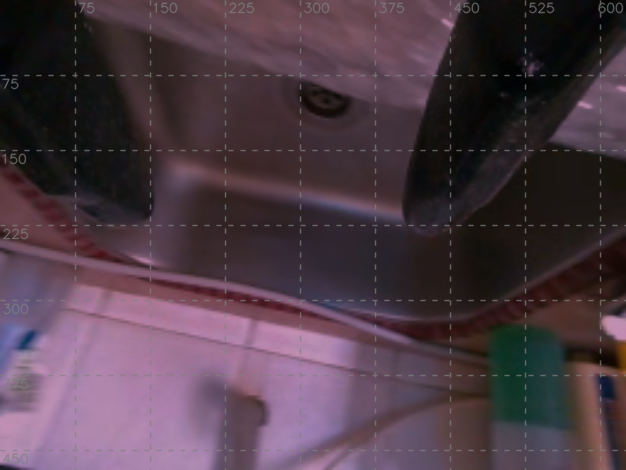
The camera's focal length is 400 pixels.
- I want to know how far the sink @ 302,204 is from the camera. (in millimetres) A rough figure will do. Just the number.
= 497
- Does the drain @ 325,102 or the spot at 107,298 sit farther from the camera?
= spot at 107,298
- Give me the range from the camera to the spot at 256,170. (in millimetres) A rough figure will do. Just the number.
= 487
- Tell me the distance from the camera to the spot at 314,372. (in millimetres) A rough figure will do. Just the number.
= 506
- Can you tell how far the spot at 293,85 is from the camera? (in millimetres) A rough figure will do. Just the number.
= 372
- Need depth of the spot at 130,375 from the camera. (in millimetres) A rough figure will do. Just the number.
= 481
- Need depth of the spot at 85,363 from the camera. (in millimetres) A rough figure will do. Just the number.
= 482
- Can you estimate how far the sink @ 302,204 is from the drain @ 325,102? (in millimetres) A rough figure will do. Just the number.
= 144
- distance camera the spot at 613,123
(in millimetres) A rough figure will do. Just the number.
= 129
